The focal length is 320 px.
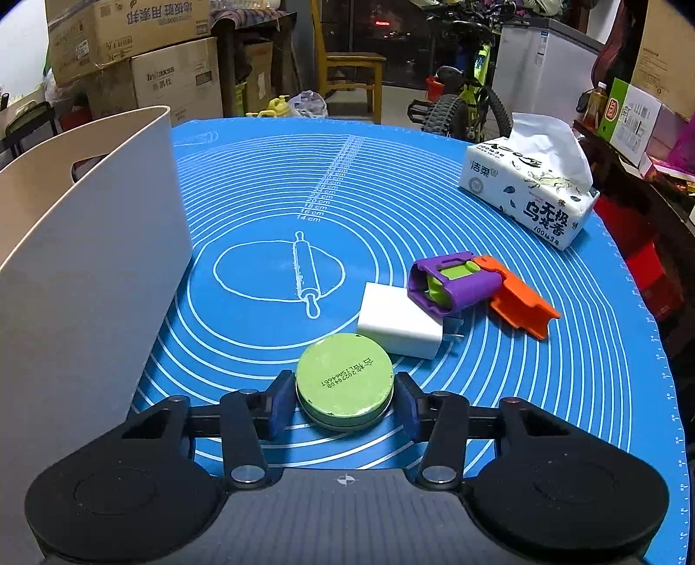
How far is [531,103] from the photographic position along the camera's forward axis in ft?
3.142

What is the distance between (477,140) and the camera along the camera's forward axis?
0.688 m

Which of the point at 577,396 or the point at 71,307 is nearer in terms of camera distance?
the point at 71,307

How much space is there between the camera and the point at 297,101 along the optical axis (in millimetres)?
1479

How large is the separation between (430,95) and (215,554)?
220.3cm

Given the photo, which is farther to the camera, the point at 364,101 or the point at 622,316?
the point at 364,101

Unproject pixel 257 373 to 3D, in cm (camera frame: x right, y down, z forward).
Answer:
(-5.0, 3.8, 17.2)

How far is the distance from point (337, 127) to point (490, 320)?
367mm

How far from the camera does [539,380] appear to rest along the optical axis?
0.171m

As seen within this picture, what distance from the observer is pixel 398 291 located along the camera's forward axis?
18.4 centimetres

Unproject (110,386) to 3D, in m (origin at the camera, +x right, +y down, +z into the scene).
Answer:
(-0.114, 0.039, 0.121)

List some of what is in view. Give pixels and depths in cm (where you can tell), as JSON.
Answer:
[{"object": "round green tin", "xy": [344, 385], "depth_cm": 13.0}, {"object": "white charger", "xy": [398, 324], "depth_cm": 16.9}, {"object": "tissue pack", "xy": [528, 195], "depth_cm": 25.6}, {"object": "bicycle", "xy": [469, 99]}, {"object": "blue mat", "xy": [269, 182], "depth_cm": 31.3}]

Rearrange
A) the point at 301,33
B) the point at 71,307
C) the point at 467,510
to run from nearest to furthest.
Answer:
the point at 467,510
the point at 71,307
the point at 301,33

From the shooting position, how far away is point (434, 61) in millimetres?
2235

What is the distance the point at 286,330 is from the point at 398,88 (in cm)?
309.7

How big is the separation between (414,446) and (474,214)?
0.743ft

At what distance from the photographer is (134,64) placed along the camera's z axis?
0.515 m

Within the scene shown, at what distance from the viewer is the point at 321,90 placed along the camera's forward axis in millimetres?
1569
